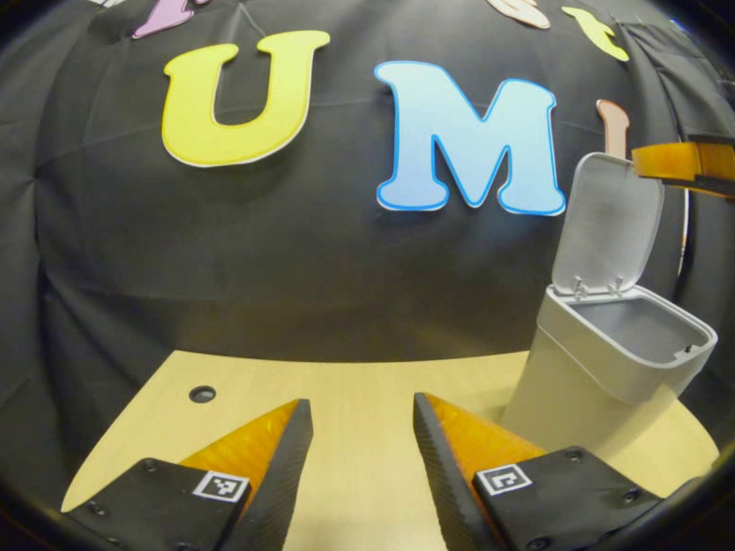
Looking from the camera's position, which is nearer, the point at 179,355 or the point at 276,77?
the point at 276,77

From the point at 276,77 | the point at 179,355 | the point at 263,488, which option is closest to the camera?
the point at 263,488

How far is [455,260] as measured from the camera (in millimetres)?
539

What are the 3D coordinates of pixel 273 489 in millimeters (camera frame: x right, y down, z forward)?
(-27, 74, 65)

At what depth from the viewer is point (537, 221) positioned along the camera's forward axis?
513 mm

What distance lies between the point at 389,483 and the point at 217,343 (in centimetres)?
48.3

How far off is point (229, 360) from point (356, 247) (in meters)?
0.404

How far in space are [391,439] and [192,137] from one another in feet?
2.340

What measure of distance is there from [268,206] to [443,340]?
1.505ft

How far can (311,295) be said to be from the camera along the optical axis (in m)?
0.557

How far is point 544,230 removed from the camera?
518 millimetres

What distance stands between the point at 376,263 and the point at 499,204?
10.35 inches

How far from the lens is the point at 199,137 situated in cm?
44.6

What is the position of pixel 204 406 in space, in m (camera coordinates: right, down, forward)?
(-0.300, 0.280, 0.449)

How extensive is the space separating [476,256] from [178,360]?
0.694 m

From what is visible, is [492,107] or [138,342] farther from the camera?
[138,342]

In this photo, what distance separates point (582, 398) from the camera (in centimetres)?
23.0

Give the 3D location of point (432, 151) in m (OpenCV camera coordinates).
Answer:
(0.115, -0.246, 0.474)

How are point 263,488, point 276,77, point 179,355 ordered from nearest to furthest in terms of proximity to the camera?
point 263,488
point 276,77
point 179,355

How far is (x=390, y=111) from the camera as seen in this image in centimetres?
45.5

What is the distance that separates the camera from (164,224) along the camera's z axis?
1.659 feet

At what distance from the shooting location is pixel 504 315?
1.908ft
